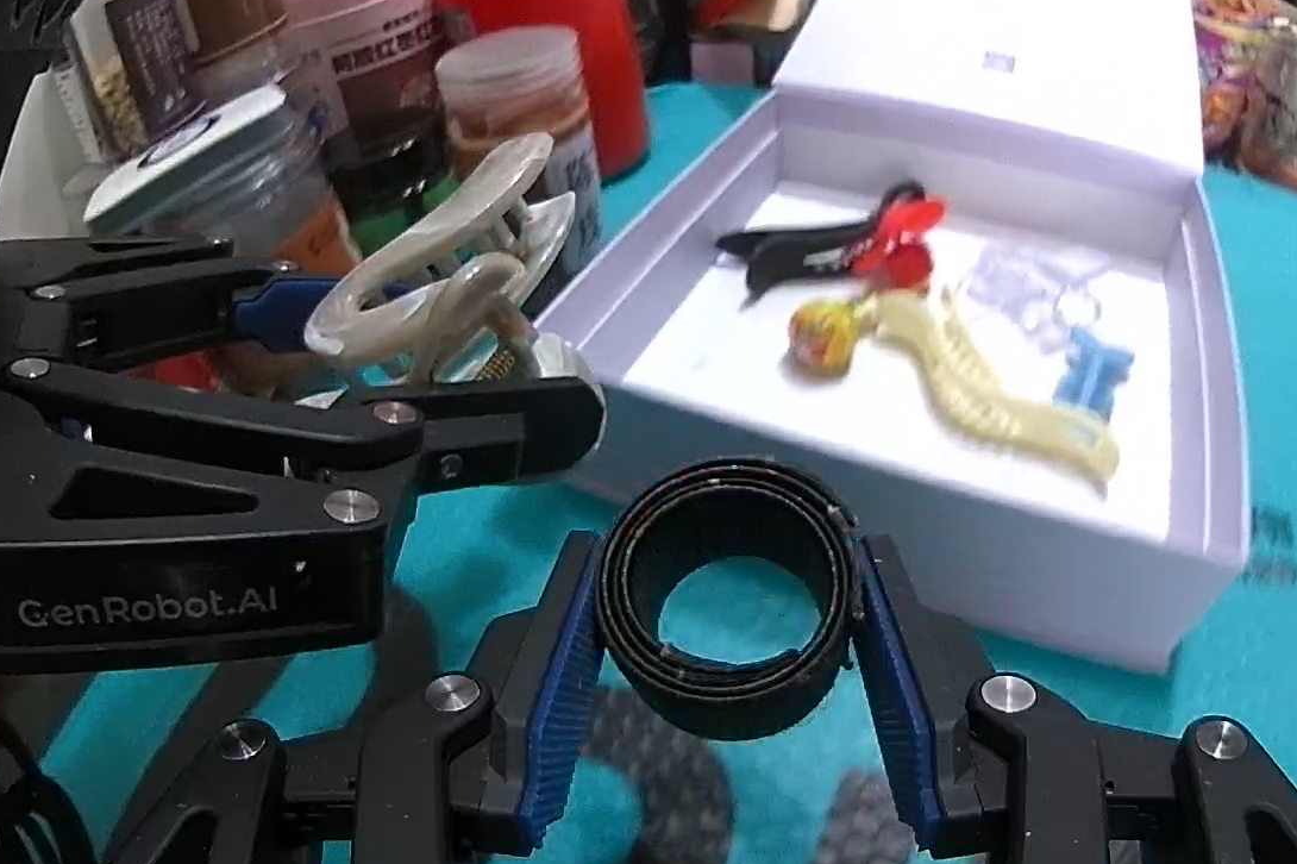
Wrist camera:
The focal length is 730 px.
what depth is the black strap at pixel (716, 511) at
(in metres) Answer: It's about 0.117 metres away.
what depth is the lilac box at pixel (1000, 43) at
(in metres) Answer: It's about 0.344 metres away.
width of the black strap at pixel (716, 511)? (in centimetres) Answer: roughly 3.8 centimetres
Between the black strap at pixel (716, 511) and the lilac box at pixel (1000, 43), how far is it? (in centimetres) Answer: It comes to 33.0 centimetres.
